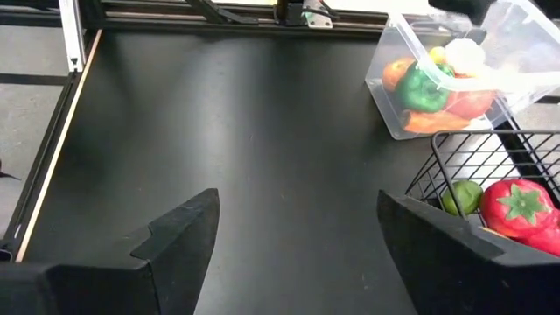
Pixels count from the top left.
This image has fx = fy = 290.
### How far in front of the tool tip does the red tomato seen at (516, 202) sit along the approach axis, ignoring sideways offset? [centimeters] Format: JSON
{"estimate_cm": 18.8}

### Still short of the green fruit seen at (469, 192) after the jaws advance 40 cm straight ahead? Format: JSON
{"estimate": false}

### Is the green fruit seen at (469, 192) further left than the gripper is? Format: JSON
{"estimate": false}

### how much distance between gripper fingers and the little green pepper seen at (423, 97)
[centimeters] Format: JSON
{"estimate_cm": 35.8}

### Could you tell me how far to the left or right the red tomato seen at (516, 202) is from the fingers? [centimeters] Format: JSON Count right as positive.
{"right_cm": 26.0}

